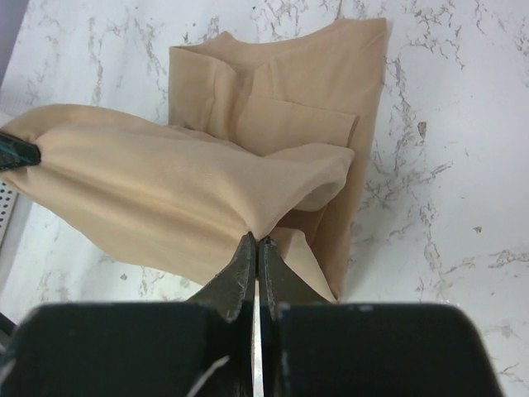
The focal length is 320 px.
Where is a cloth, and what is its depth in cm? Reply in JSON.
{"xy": [273, 119], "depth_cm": 34.6}
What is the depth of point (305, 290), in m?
0.086
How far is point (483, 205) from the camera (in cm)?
25.7
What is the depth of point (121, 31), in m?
0.466
